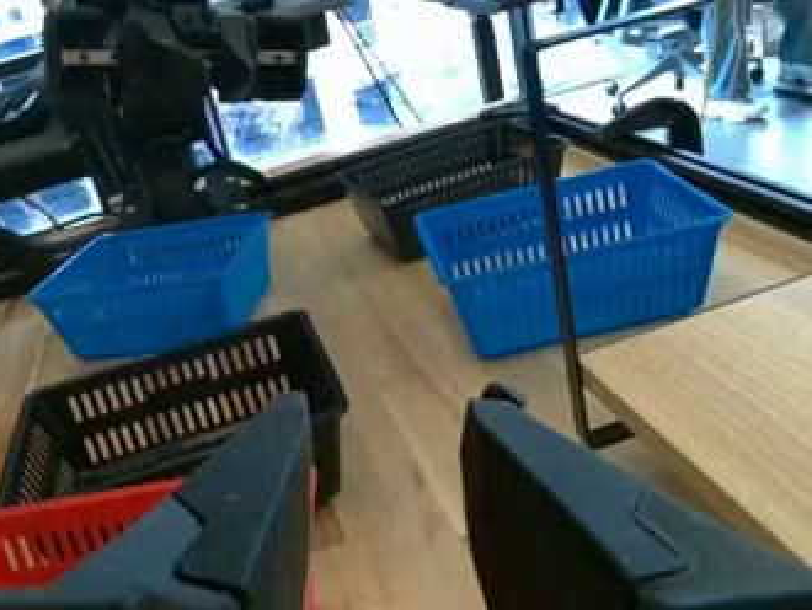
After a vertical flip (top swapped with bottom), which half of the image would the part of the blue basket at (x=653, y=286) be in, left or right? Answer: right
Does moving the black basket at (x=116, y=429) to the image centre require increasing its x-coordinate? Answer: yes
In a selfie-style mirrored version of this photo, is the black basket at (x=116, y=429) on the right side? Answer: yes
